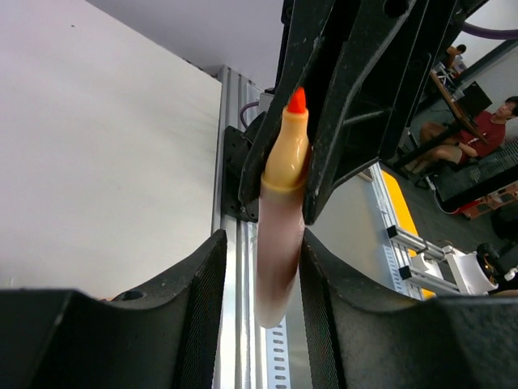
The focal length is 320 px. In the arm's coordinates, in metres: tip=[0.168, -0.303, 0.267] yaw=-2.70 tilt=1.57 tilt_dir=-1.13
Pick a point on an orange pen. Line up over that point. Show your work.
Orange pen: at (283, 180)
Going straight down, the gripper lands at: (260, 235)
Error right in the picture ≈ -0.024 m (measured parallel to the ground, though from here the point appears right of the landing spot)
Error up in the picture ≈ -0.014 m (measured parallel to the ground, though from here the point appears above the landing spot)
Picture right, in the arm's axes = (cos(yaw), sin(yaw)) = (cos(-2.70), sin(-2.70)) = (-0.904, -0.427)
Picture up, in the arm's axes = (-sin(yaw), cos(yaw)) = (0.427, -0.904)
Move = error right × picture right + error up × picture up = -0.024 × (-0.904, -0.427) + (-0.014) × (0.427, -0.904) = (0.016, 0.023) m
New position = tip + move = (0.168, -0.303) + (0.016, 0.023) = (0.184, -0.280) m
Length of the move = √(0.016² + 0.023²) = 0.028 m
Lined up before moving (within 0.02 m)? 0.028 ≥ 0.02, so no
